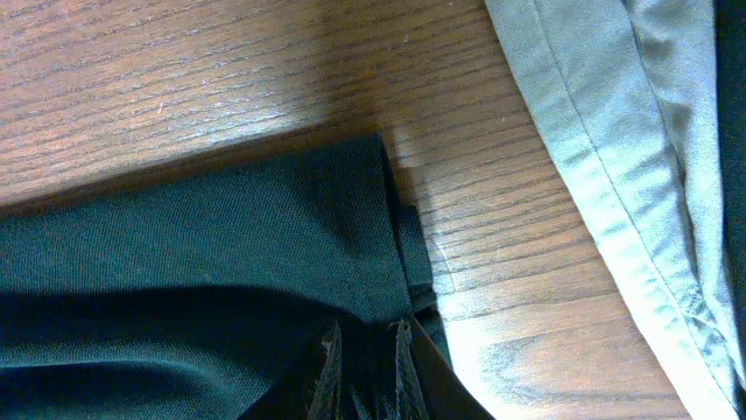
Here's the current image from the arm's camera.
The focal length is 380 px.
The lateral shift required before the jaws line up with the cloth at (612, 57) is 7.1 centimetres to the right.
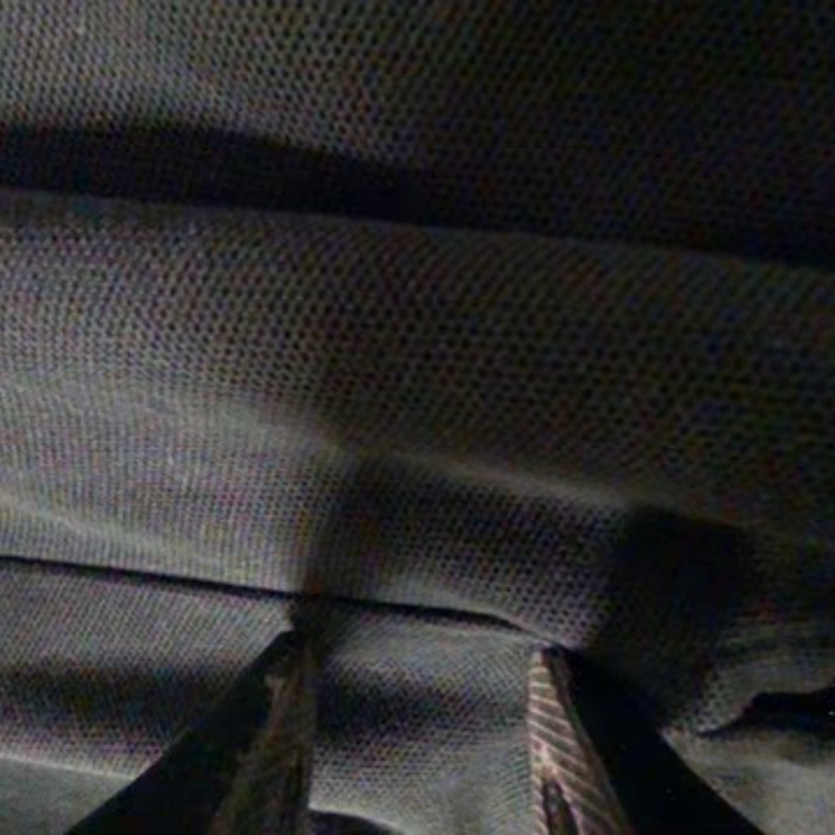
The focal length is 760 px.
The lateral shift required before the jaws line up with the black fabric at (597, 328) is 1.4 centimetres to the right.
